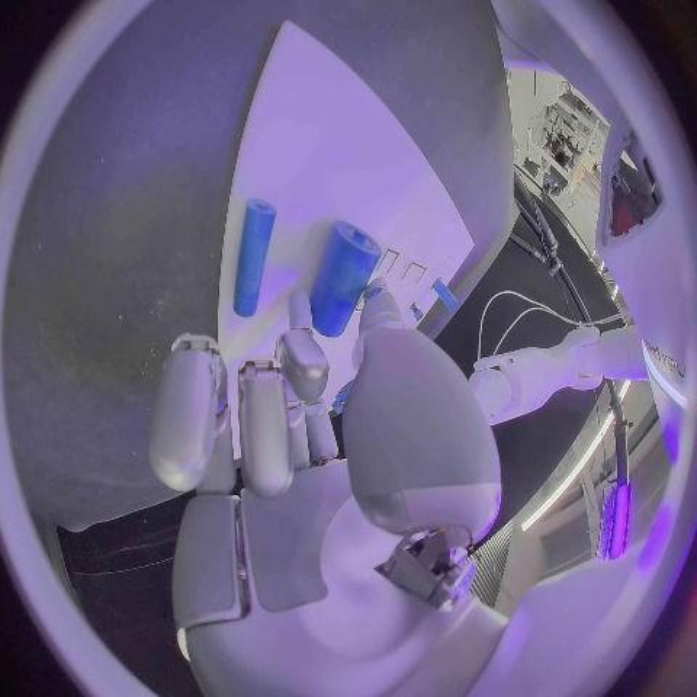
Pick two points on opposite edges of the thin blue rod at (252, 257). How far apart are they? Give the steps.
Actual span: about 4.8 cm
Endpoints: (243, 315), (262, 201)
Apparent span = sqrt((262 - 243)^2 + (315 - 201)^2) = 116 px
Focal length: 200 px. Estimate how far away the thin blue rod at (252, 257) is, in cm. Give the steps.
Distance from the camera = focal length * actual span / apparent span = 200 * 4.8 / 116 = 8.3 cm
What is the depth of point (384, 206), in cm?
12.8
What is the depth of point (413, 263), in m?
0.172
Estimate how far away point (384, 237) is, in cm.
14.9
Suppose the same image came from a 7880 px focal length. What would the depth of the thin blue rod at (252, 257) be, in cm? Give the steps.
Distance from the camera = focal length * actual span / apparent span = 7880 * 4.8 / 116 = 326.1 cm
